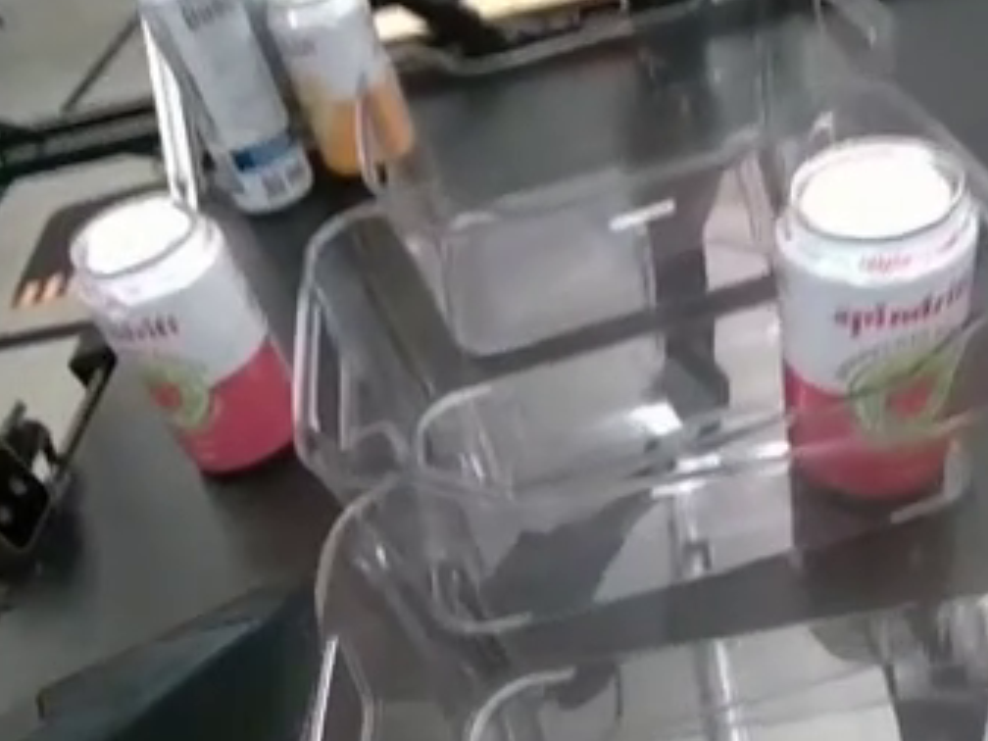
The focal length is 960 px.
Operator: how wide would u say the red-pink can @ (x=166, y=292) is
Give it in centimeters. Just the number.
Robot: 5.7
